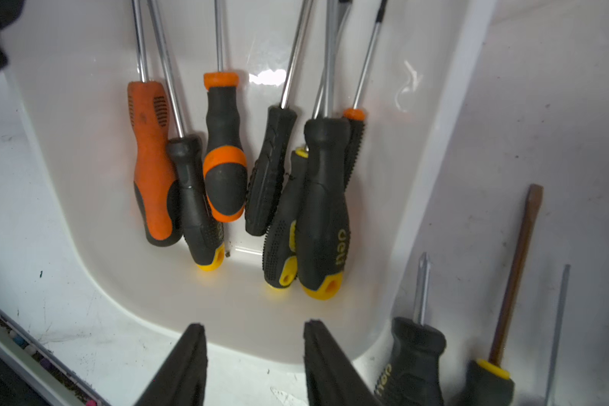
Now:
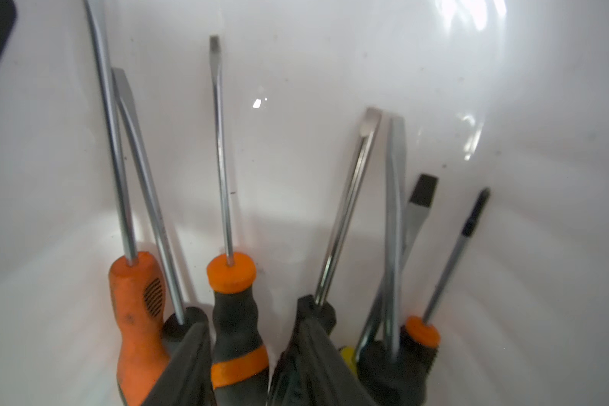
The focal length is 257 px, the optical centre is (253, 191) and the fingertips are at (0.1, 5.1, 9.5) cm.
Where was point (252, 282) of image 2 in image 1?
[235, 87]
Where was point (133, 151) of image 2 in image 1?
out of view
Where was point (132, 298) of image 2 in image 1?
[145, 99]
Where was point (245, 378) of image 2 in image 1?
[228, 162]
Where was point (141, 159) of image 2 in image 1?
out of view
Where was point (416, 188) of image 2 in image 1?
out of view
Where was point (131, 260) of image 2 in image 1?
[143, 78]
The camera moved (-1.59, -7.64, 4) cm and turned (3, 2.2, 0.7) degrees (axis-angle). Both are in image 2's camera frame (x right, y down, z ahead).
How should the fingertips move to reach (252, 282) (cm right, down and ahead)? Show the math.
In image 1: (235, 87)
Lens distortion: small, but non-square pixels can throw off triangulation
Estimated depth ≈ 10.2 cm
Right of the camera ≈ 0.0 cm
Down from the camera ≈ 3.3 cm
From the fingertips = (right, down, depth) - fingertips = (0.0, 3.3, 10.2) - (0.1, 5.1, 9.5) = (-0.1, -1.8, 0.7) cm
Between the fingers? maybe
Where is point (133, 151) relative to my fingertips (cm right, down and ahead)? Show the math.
In image 1: out of view, so can't triangulate
Estimated depth ≈ 9.8 cm
Right of the camera = (x - centre x) · depth / focal length = (133 - 253) · 9.8 / 257 = -4.6 cm
Down from the camera = (y - centre y) · depth / focal length = (151 - 191) · 9.8 / 257 = -1.5 cm
From the fingertips = (right, down, depth) - fingertips = (-4.6, -1.5, 9.8) - (0.1, 5.1, 9.5) = (-4.7, -6.6, 0.3) cm
Between the fingers? no
